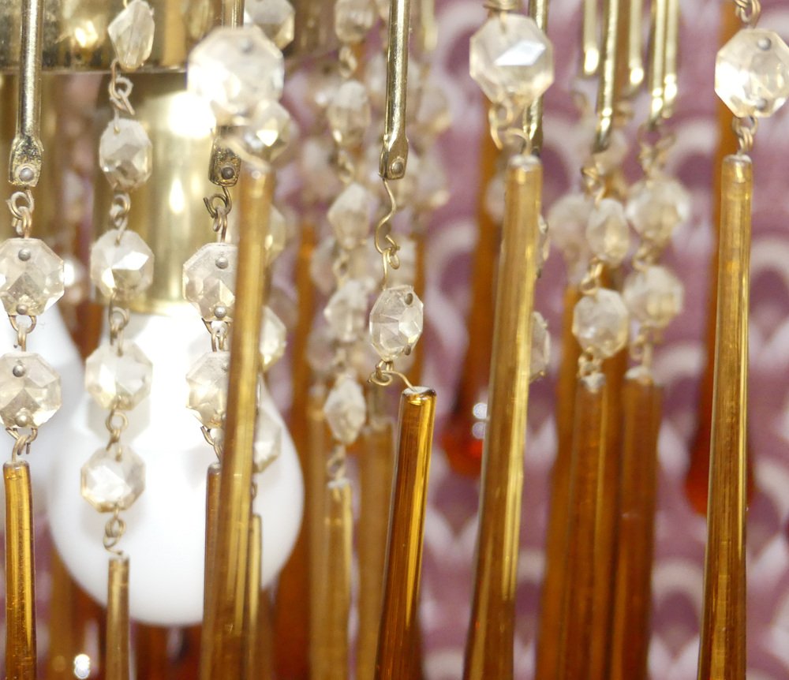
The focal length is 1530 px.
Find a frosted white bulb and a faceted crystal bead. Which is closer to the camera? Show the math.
Frosted white bulb: at (166, 487), depth: about 32.4 cm
Faceted crystal bead: at (236, 72), depth: about 24.4 cm
Depths: 24.4 < 32.4
Closer: faceted crystal bead
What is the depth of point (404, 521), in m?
0.272
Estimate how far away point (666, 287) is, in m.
0.345
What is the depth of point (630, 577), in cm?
34.4
